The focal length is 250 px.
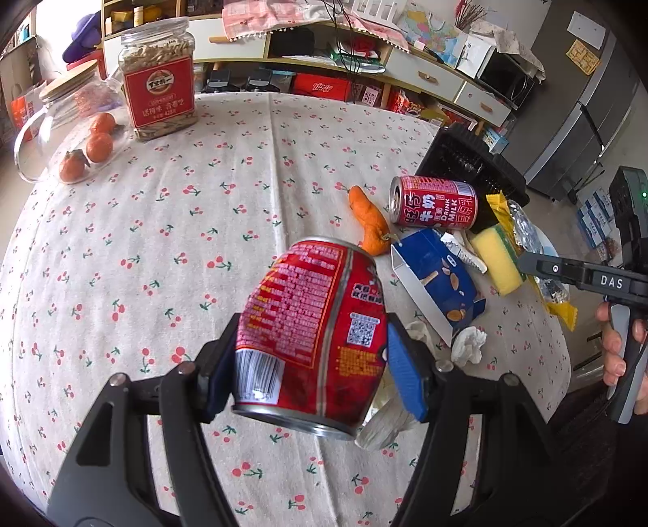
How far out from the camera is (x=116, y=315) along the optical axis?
0.140 metres

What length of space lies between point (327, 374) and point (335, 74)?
129.9 centimetres

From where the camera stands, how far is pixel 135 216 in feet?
0.607

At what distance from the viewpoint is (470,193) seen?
0.209m

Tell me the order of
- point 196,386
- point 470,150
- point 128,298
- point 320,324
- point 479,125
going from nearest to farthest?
point 196,386 → point 320,324 → point 128,298 → point 470,150 → point 479,125

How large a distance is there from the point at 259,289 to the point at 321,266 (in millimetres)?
28

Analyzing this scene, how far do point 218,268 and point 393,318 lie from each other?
132 mm

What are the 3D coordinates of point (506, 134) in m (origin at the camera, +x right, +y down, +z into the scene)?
(1.387, -0.865, 1.229)

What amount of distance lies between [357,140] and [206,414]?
34.6cm

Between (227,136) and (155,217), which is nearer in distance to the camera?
(155,217)

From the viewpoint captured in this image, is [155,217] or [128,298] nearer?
[128,298]

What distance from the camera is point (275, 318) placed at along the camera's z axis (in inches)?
3.82

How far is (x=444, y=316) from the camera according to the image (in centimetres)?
18.0

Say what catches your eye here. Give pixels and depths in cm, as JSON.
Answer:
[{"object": "dented red can", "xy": [312, 328], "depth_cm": 9.6}, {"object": "desk", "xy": [170, 227], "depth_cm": 18.8}]

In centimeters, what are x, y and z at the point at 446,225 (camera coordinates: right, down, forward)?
(13.4, -3.0, 22.5)

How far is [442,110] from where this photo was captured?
1131 millimetres

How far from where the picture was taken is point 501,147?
4.265 ft

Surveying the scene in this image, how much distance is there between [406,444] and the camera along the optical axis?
0.138 meters
